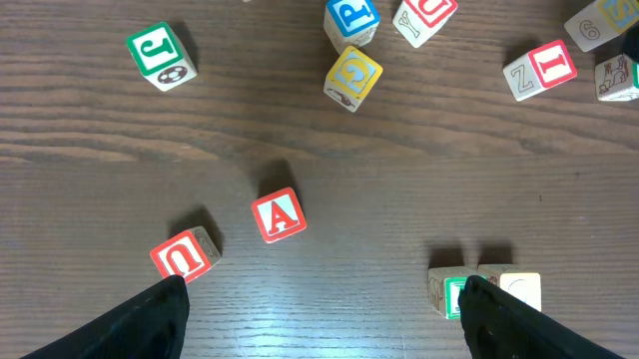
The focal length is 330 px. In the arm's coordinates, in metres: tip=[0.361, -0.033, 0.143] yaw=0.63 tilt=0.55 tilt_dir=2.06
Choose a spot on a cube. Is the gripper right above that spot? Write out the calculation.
Cube: pixel (542, 69)
Spot straight below the gripper: (303, 241)
Error right in the image ~ 0.171 m
Error up in the image ~ 0.127 m
Image right, in the arm's axes = (cos(yaw), sin(yaw)) = (cos(0.63), sin(0.63)) = (0.808, 0.589)
Image up, in the arm's axes = (-sin(yaw), cos(yaw)) = (-0.589, 0.808)
Move = error right * image right + error up * image up = 0.171 * (0.808, 0.589) + 0.127 * (-0.589, 0.808) = (0.063, 0.203) m
New position = tip + move = (0.361, -0.033) + (0.063, 0.203) = (0.424, 0.170) m
Length of the move = sqrt(0.063**2 + 0.203**2) = 0.213 m
Lined up (within 0.02 m)? 0.213 >= 0.02, so no
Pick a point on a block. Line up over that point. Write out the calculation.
Block: pixel (158, 53)
Spot straight below the gripper: (303, 241)
Error right in the image ~ -0.100 m
Error up in the image ~ 0.127 m
Image right, in the arm's axes = (cos(yaw), sin(yaw)) = (cos(0.63), sin(0.63)) = (0.808, 0.589)
Image up, in the arm's axes = (-sin(yaw), cos(yaw)) = (-0.589, 0.808)
Move = error right * image right + error up * image up = -0.100 * (0.808, 0.589) + 0.127 * (-0.589, 0.808) = (-0.156, 0.044) m
New position = tip + move = (0.361, -0.033) + (-0.156, 0.044) = (0.205, 0.011) m
Length of the move = sqrt((-0.156)**2 + 0.044**2) = 0.162 m
Lined up before moving (within 0.02 m)? 0.162 >= 0.02, so no
